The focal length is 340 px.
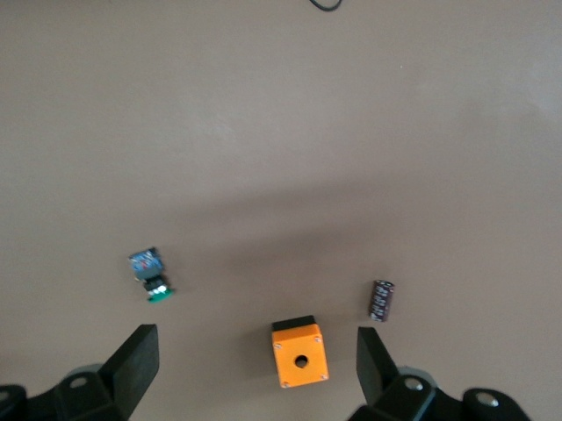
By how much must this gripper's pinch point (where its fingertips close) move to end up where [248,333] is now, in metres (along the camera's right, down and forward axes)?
(-0.047, 0.142, 0.396)

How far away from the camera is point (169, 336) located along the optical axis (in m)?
0.55

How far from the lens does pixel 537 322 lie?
0.60m

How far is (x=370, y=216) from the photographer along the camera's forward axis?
21.39 inches

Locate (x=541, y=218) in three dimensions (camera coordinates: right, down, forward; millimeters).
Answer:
(436, 12, 568)

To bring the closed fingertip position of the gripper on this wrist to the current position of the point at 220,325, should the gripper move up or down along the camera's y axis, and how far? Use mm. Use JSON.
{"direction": "down", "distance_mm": 127}

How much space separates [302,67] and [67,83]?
0.34m

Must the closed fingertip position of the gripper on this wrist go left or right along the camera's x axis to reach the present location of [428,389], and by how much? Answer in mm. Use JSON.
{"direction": "right", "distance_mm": 55}

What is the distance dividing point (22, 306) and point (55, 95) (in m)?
0.33

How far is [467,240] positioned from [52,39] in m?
0.69

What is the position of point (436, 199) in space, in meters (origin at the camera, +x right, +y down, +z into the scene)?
(0.248, -0.020, 0.548)

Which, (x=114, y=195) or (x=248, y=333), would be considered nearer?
(x=114, y=195)

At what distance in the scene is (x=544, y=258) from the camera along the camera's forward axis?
58.2cm

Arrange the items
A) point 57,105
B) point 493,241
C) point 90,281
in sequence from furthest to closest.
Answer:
1. point 493,241
2. point 90,281
3. point 57,105

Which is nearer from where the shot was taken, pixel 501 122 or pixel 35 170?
pixel 35 170

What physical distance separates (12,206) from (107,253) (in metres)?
0.15

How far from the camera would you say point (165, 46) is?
18.74 inches

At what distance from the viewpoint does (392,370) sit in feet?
0.38

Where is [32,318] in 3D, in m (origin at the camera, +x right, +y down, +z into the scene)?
(-0.392, 0.168, 0.527)

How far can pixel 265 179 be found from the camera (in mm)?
520

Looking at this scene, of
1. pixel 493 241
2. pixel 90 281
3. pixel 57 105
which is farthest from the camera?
pixel 493 241

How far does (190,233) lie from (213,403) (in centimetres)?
29.9

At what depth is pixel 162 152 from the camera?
500 mm

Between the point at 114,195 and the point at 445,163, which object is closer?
the point at 114,195

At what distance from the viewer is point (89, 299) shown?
52.9 cm

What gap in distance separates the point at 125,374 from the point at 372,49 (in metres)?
0.52

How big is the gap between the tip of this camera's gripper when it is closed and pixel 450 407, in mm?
88
